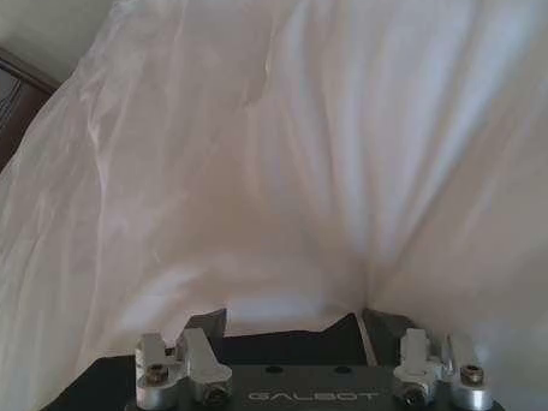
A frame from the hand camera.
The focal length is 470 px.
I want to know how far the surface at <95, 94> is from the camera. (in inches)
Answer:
30.1
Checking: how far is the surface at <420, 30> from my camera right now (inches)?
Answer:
7.4
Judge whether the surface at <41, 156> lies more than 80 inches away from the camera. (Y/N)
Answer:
N
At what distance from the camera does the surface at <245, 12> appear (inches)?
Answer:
14.2
